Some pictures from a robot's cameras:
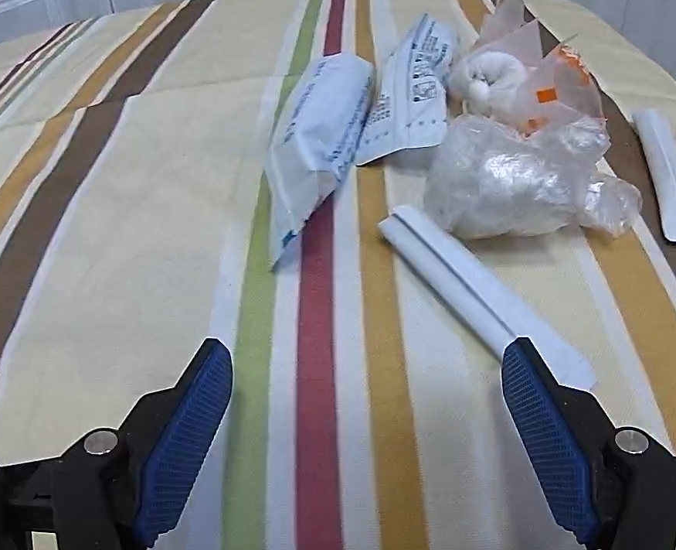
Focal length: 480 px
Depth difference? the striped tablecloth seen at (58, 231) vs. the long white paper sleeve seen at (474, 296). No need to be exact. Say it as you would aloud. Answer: four centimetres
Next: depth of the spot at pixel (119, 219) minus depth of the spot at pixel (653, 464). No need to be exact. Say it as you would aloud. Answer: twelve centimetres
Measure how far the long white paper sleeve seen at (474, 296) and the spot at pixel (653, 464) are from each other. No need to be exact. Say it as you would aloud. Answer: eight centimetres
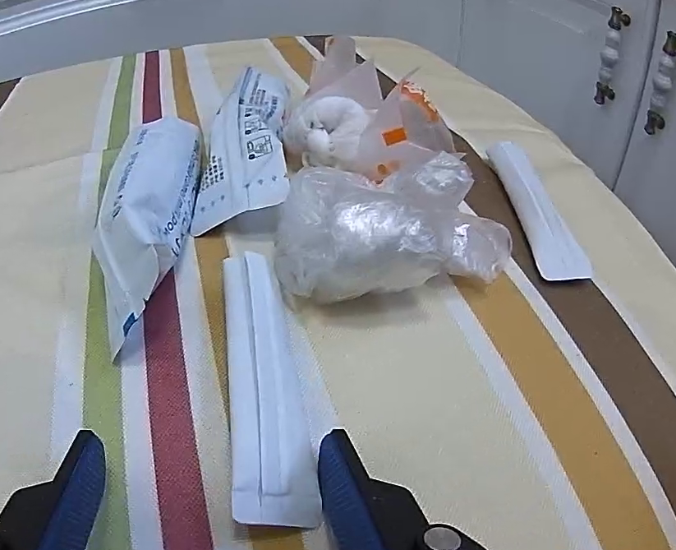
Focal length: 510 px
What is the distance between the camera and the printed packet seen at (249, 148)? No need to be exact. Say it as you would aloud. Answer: nineteen centimetres
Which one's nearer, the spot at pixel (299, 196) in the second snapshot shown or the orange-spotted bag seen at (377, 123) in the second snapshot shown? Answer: the spot at pixel (299, 196) in the second snapshot shown
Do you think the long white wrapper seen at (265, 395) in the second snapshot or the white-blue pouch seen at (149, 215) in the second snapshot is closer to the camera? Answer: the long white wrapper
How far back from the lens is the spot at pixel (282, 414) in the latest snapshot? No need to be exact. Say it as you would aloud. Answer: thirteen centimetres
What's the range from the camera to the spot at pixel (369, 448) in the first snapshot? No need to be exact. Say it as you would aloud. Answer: twelve centimetres
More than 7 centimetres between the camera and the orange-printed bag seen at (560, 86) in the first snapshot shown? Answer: yes
